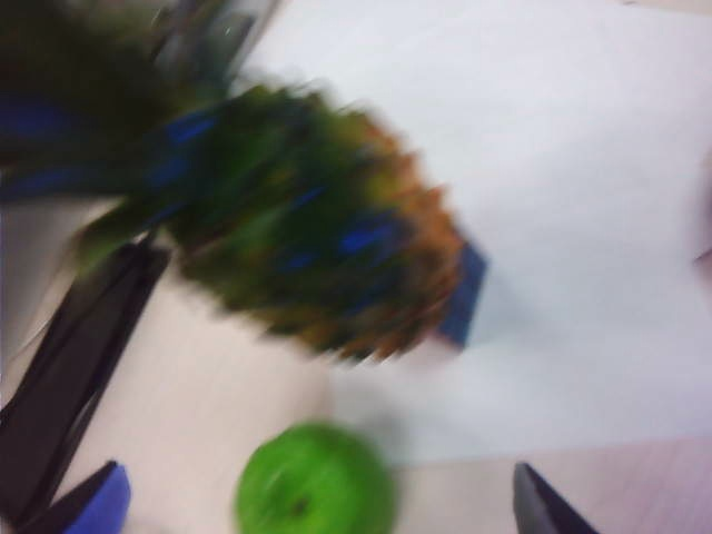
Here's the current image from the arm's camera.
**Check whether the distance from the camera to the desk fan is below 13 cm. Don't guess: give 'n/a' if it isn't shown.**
n/a

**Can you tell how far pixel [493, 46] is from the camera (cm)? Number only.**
34.6

